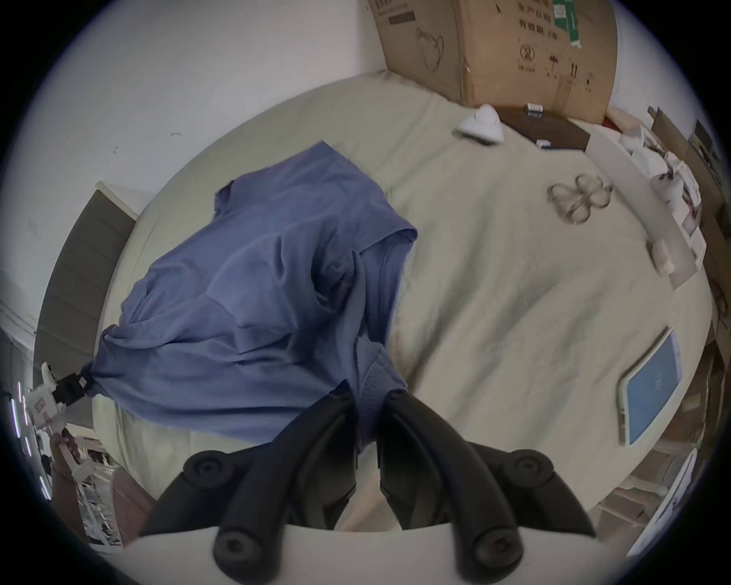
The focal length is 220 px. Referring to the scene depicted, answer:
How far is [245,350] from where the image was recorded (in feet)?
0.563

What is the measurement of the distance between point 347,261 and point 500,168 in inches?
8.46

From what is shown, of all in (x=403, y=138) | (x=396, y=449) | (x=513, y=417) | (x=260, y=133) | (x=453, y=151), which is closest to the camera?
(x=396, y=449)

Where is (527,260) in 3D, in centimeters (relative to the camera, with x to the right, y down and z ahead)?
(14.0, -2.8, 15.2)

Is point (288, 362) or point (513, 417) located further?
point (288, 362)

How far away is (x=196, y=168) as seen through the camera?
20.60 inches

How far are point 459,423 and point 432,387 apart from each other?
0.033 meters

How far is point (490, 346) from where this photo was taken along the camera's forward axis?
0.448ft

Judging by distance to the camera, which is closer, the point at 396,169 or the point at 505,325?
the point at 505,325

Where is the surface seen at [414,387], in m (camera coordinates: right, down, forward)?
(0.035, 0.066, 0.139)

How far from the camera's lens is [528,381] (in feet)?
0.388

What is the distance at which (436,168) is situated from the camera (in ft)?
0.703

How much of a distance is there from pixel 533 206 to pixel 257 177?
361 millimetres

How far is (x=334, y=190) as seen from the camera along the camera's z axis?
0.231 metres

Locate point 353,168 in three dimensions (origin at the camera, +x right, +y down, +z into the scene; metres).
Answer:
(-0.015, -0.153, 0.238)

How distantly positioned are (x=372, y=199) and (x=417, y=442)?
21.1 centimetres

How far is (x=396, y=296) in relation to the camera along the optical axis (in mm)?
169

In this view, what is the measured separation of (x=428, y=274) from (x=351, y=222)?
91 millimetres

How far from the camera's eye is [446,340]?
146 millimetres

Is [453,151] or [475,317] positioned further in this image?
[453,151]

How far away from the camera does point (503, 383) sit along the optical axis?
0.124 meters

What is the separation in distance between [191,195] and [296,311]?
1.714 ft

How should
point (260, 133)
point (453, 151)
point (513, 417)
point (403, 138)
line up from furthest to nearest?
point (260, 133)
point (403, 138)
point (453, 151)
point (513, 417)
